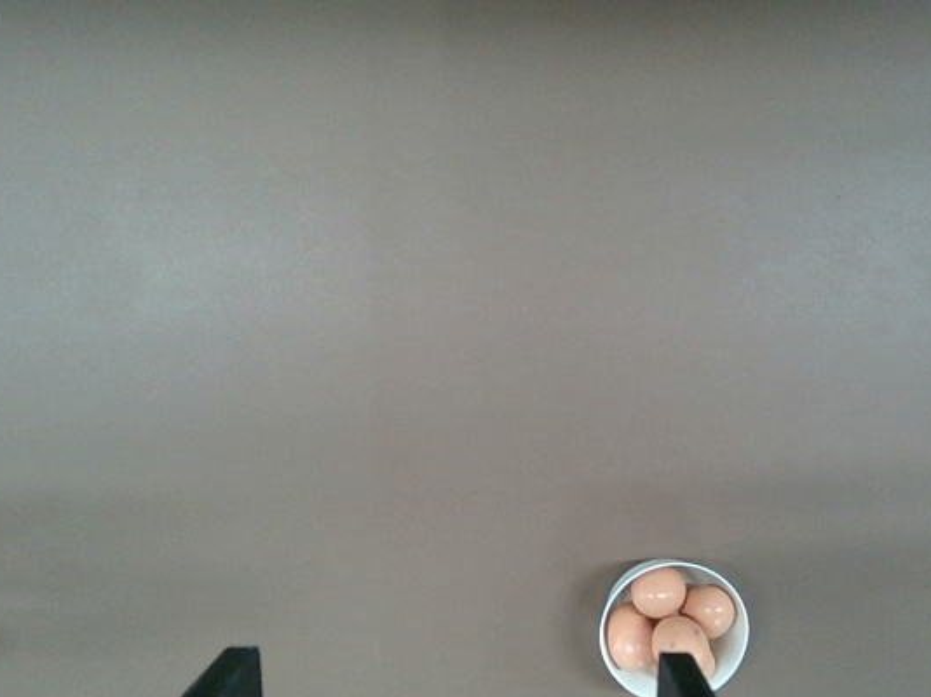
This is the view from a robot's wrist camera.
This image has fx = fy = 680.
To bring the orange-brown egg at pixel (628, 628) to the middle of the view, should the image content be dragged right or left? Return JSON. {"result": "left"}
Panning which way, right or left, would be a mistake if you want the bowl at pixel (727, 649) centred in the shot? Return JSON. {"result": "left"}
